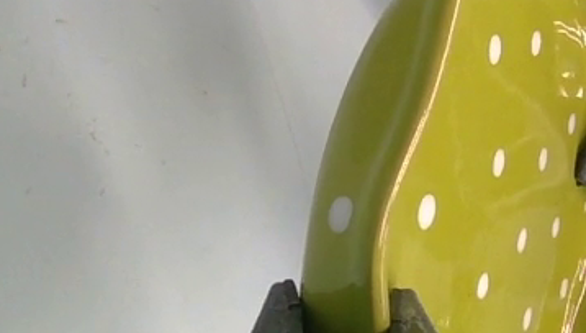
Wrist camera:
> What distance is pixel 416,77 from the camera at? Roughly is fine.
About 0.12 metres from the camera.
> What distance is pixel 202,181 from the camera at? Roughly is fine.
About 0.40 metres from the camera.
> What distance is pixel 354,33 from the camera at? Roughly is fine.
About 0.50 metres from the camera.
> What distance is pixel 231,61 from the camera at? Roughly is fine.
About 0.43 metres from the camera.
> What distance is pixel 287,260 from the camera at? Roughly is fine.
About 0.44 metres from the camera.
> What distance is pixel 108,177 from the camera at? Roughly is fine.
About 0.36 metres from the camera.
